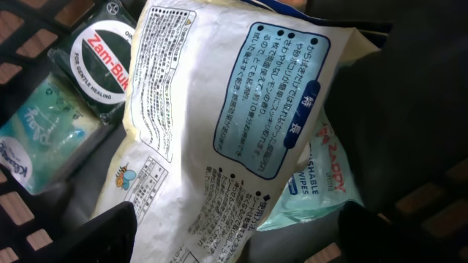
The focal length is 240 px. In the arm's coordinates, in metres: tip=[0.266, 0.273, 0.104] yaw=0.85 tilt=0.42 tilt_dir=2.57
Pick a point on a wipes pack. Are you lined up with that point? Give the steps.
Wipes pack: pixel (321, 179)
Where the gripper would land: (241, 172)
Offset right in the picture ≈ 0.049 m
Offset up in the picture ≈ 0.005 m, after correcting for the viewing angle (in raw pixels, the point is below the landing spot)
Picture right, in the arm's axes = (cos(yaw), sin(yaw)) = (cos(0.85), sin(0.85)) = (0.660, 0.751)
Picture up, in the arm's axes = (-sin(yaw), cos(yaw)) = (-0.751, 0.660)
Move = offset right × picture right + offset up × picture up = 0.049 × (0.660, 0.751) + 0.005 × (-0.751, 0.660) = (0.029, 0.040) m
New position = tip + move = (0.266, 0.273) + (0.029, 0.040) = (0.295, 0.313) m
Length of the move = √(0.029² + 0.040²) = 0.049 m
Lined up (within 0.02 m)? 0.049 ≥ 0.02, so no
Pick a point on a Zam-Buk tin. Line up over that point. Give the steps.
Zam-Buk tin: pixel (102, 62)
Where the gripper would land: (241, 172)
Offset right in the picture ≈ -0.094 m
Offset up in the picture ≈ 0.077 m
Picture right, in the arm's axes = (cos(yaw), sin(yaw)) = (cos(0.85), sin(0.85)) = (0.660, 0.751)
Picture up, in the arm's axes = (-sin(yaw), cos(yaw)) = (-0.751, 0.660)
Move = offset right × picture right + offset up × picture up = -0.094 × (0.660, 0.751) + 0.077 × (-0.751, 0.660) = (-0.120, -0.020) m
New position = tip + move = (0.266, 0.273) + (-0.120, -0.020) = (0.146, 0.253) m
Length of the move = √((-0.120)² + (-0.020)²) = 0.122 m
Lined up to begin with (within 0.02 m)? 0.122 ≥ 0.02, so no
